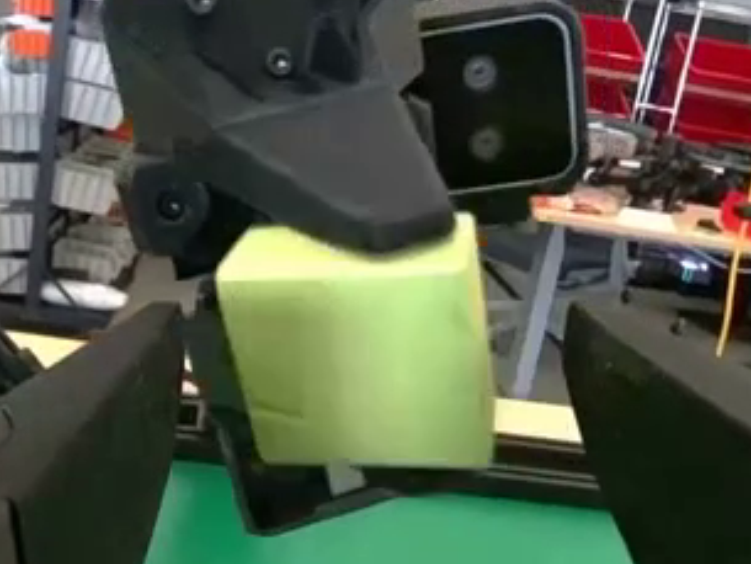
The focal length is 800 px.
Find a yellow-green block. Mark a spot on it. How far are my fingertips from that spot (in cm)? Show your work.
Where the fingertips would meet: pixel (370, 332), depth ~ 10.9 cm
Yellow-green block: pixel (353, 326), depth ~ 9.7 cm
Forward = object depth - fingertip depth = 9.7 - 10.9 = -1.2 cm
Right of the fingertips ~ -0.3 cm
Down from the fingertips ~ -0.3 cm
Distance = sqrt(forward**2 + right**2 + down**2) = sqrt((-1.2)**2 + (-0.3)**2 + (-0.3)**2) = 1.3 cm
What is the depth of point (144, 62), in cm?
13.9
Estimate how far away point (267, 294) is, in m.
0.098
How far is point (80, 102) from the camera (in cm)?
245.4
